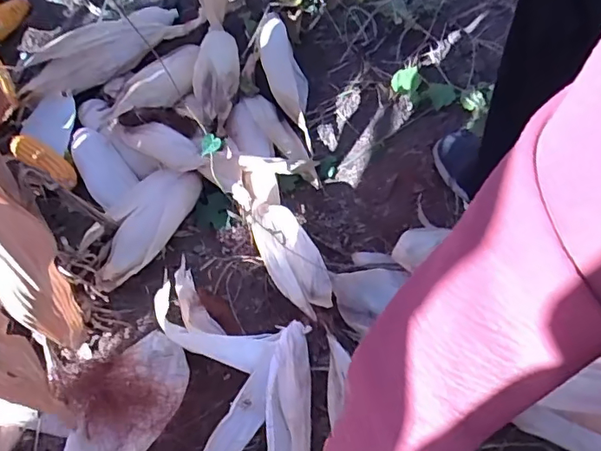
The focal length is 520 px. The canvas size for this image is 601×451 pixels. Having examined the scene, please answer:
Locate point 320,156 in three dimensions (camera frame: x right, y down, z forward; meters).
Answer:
(0.032, -0.111, 0.838)

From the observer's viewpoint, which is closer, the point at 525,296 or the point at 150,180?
the point at 525,296

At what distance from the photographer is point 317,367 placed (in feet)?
1.992

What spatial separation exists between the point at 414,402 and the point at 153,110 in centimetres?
62.2

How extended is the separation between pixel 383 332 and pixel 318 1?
28.15 inches

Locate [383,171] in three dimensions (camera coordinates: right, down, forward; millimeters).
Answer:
(124, -81, 785)

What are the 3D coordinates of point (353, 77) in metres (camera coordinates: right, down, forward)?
(0.084, -0.236, 0.836)

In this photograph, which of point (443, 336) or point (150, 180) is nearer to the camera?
point (443, 336)

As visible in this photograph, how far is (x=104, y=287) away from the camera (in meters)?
0.619

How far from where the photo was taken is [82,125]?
82.5 centimetres

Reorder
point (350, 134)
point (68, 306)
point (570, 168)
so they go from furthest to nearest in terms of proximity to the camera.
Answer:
point (350, 134) > point (68, 306) > point (570, 168)

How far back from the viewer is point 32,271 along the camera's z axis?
450 mm

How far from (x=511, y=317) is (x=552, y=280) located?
0.032m

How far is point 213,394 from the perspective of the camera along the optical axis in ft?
1.893

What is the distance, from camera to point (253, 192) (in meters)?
0.770

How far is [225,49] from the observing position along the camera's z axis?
80.8 cm

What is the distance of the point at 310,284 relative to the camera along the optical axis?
655 mm

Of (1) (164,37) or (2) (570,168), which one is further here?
(1) (164,37)

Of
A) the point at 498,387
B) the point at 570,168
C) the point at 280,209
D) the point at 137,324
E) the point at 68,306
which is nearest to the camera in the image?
the point at 570,168

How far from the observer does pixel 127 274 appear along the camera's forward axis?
650 mm

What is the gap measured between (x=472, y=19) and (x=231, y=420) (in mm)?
764

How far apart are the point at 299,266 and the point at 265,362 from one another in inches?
6.60

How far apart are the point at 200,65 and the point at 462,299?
2.055 feet
